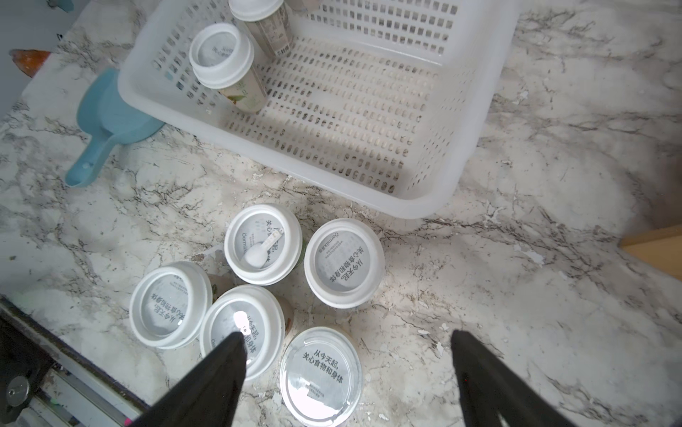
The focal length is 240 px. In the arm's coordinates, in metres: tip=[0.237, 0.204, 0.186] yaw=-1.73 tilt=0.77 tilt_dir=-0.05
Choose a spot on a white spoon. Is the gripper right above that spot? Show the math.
White spoon: at (254, 258)
Going straight down, the gripper lands at: (361, 312)
Offset right in the image ≈ -0.093 m
Offset up in the image ≈ 0.046 m
Image right, in the arm's axes = (cos(yaw), sin(yaw)) = (cos(-1.73), sin(-1.73)) = (-0.159, -0.987)
Image up, in the arm's axes = (-sin(yaw), cos(yaw)) = (0.987, -0.159)
Move = offset right × image right + offset up × image up = -0.093 × (-0.159, -0.987) + 0.046 × (0.987, -0.159) = (0.060, 0.084) m
Target = tip + move = (0.237, 0.204) + (0.060, 0.084) = (0.297, 0.288) m
Distance to move = √(0.060² + 0.084²) = 0.103 m
Lined up (within 0.02 m)? 0.103 ≥ 0.02, so no
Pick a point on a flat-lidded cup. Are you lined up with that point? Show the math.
Flat-lidded cup: at (221, 49)
Going straight down, the gripper lands at: (361, 312)
Offset right in the image ≈ -0.147 m
Offset up in the image ≈ 0.258 m
Image right, in the arm's axes = (cos(yaw), sin(yaw)) = (cos(-1.73), sin(-1.73)) = (-0.159, -0.987)
Image up, in the arm's axes = (-sin(yaw), cos(yaw)) = (0.987, -0.159)
Move = offset right × image right + offset up × image up = -0.147 × (-0.159, -0.987) + 0.258 × (0.987, -0.159) = (0.278, 0.104) m
Target = tip + move = (0.237, 0.204) + (0.278, 0.104) = (0.515, 0.308) m
Distance to move = √(0.278² + 0.104²) = 0.297 m
Lined up (within 0.02 m)? 0.297 ≥ 0.02, so no
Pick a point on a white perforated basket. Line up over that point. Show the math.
White perforated basket: at (380, 88)
Going straight down, the gripper lands at: (361, 312)
Offset right in the image ≈ 0.031 m
Offset up in the image ≈ 0.264 m
Image right, in the arm's axes = (cos(yaw), sin(yaw)) = (cos(-1.73), sin(-1.73)) = (-0.159, -0.987)
Image up, in the arm's axes = (-sin(yaw), cos(yaw)) = (0.987, -0.159)
Move = offset right × image right + offset up × image up = 0.031 × (-0.159, -0.987) + 0.264 × (0.987, -0.159) = (0.256, -0.073) m
Target = tip + move = (0.237, 0.204) + (0.256, -0.073) = (0.493, 0.131) m
Distance to move = √(0.256² + (-0.073)²) = 0.266 m
Lined up before moving (within 0.02 m)? 0.266 ≥ 0.02, so no
